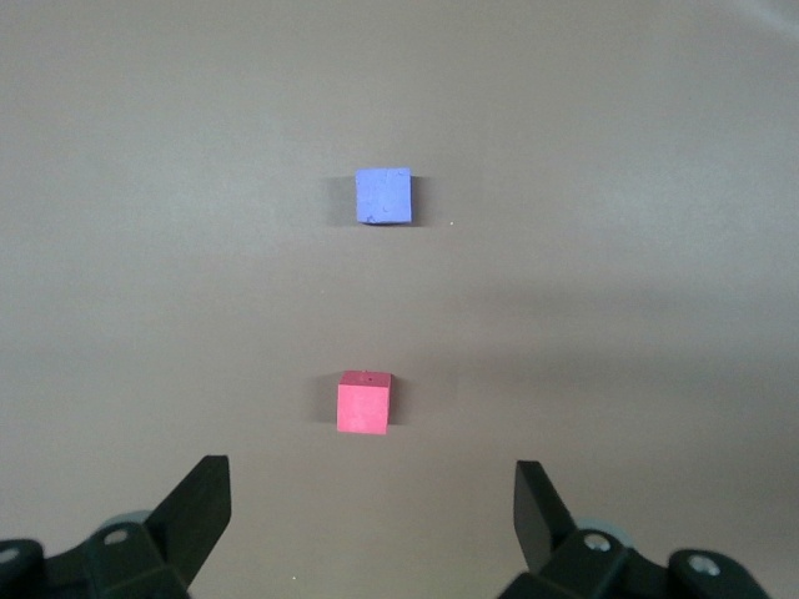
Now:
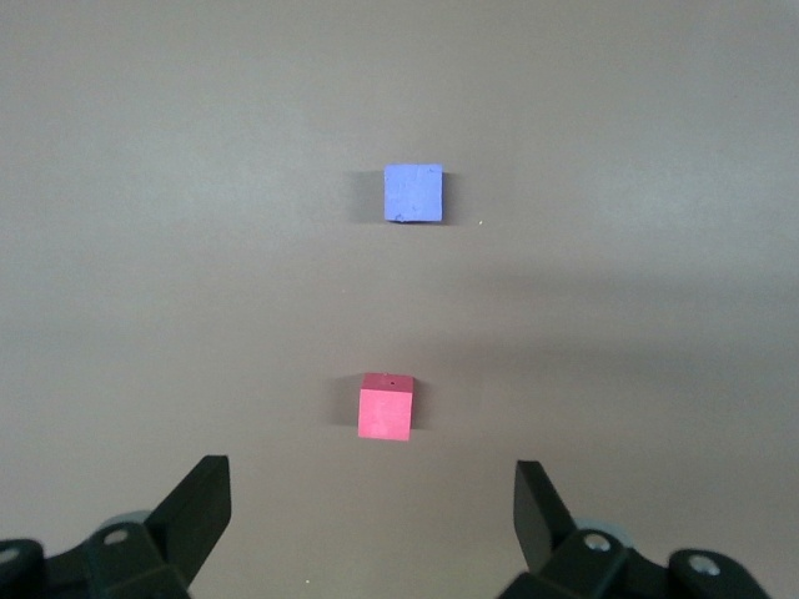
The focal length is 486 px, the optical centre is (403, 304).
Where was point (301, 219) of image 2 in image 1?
[279, 223]
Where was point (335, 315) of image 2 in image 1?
[314, 315]
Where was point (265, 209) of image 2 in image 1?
[245, 215]
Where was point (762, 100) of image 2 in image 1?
[714, 101]
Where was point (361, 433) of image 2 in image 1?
[340, 428]
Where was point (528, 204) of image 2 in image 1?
[496, 204]
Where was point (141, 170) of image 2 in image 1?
[127, 180]
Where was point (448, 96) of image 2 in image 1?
[416, 104]
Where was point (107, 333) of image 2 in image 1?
[96, 338]
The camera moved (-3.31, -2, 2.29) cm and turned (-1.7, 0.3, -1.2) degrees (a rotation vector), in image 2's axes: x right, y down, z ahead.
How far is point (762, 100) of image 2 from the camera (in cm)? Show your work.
Match in image 1: (714, 101)
Lens distortion: small
With the camera's turn undone = (714, 101) rotated by (1.7, -0.3, 1.2) degrees = (719, 91)
Parallax in x = 719 - 762 = -43 px
Pixels from centre = 719 - 403 = 316 px
Depth = (focal length * move right - pixels from centre * move ahead) / parallax = (486 * (-3.31) - 316 * 2.29) / (-43) = (-1608.66 - 723.64) / (-43) = -2332.3 / (-43) = 54.2 cm
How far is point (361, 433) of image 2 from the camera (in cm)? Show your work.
Match in image 1: (340, 428)
Lens distortion: small
With the camera's turn undone = (340, 428) rotated by (1.7, -0.3, 1.2) degrees = (335, 411)
Parallax in x = 335 - 361 = -26 px
Pixels from centre = 335 - 403 = -68 px
Depth = (focal length * move right - pixels from centre * move ahead) / parallax = (486 * (-3.31) - (-68) * 2.29) / (-26) = (-1608.66 - (-155.72)) / (-26) = -1452.94 / (-26) = 55.9 cm
